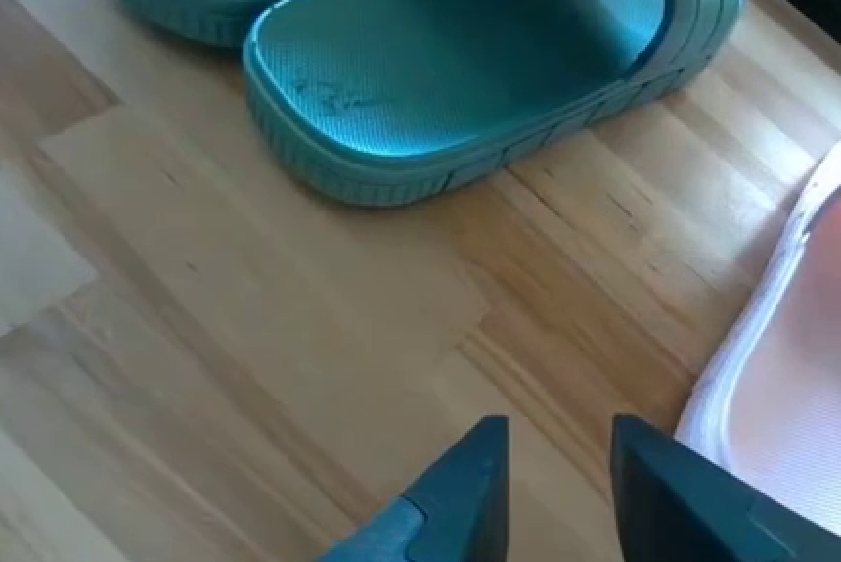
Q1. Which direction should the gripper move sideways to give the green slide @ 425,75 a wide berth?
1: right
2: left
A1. 1

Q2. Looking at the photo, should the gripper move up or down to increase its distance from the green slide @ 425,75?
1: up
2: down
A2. 2

